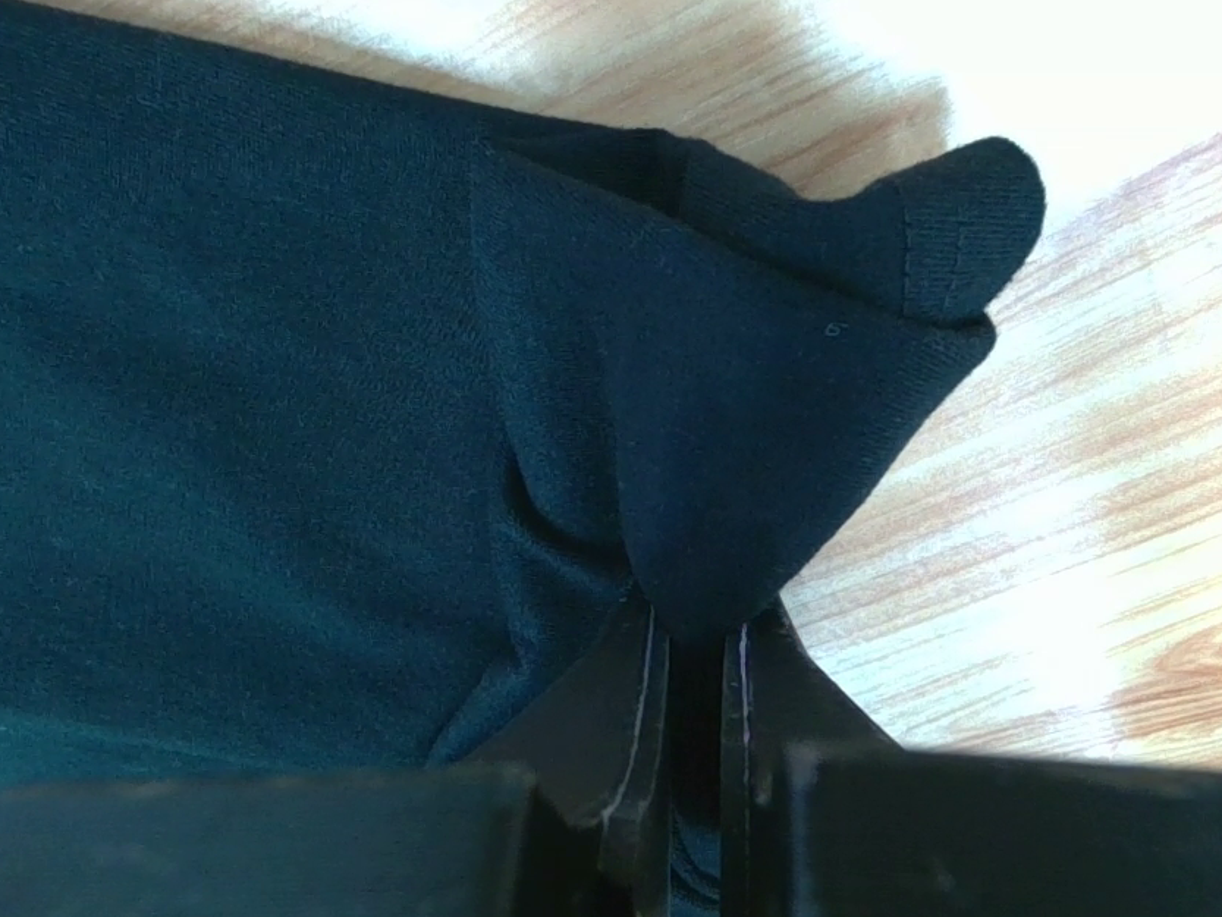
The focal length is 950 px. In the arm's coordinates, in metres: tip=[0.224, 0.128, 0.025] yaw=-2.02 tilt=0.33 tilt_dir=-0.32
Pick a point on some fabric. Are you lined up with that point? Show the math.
Fabric: pixel (299, 366)
Where the gripper would land: (695, 554)
Gap right in the image ≈ -0.059 m
Gap up in the image ≈ 0.036 m
Image right, in the arm's axes = (cos(yaw), sin(yaw)) = (cos(-2.02), sin(-2.02)) = (-0.434, -0.901)
Image up, in the arm's axes = (-sin(yaw), cos(yaw)) = (0.901, -0.434)
Move = gap right · image right + gap up · image up = -0.059 · (-0.434, -0.901) + 0.036 · (0.901, -0.434) = (0.058, 0.038) m
New position = tip + move = (0.224, 0.128) + (0.058, 0.038) = (0.282, 0.166) m
Length of the move = √(0.058² + 0.038²) = 0.069 m
Lined up (within 0.02 m)? 0.069 ≥ 0.02, so no
